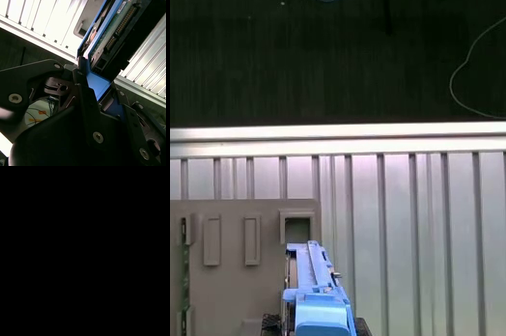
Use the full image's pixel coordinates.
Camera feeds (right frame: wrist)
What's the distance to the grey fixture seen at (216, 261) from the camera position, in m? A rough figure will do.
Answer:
Around 0.43 m
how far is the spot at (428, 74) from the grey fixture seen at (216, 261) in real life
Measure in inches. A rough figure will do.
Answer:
Around 44 in
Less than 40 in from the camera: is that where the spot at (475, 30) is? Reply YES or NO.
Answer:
NO
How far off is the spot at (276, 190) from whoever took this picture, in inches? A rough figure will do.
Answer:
Around 18 in
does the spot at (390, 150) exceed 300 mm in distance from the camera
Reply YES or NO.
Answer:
YES
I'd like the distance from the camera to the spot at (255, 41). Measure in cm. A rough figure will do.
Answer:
Around 127 cm
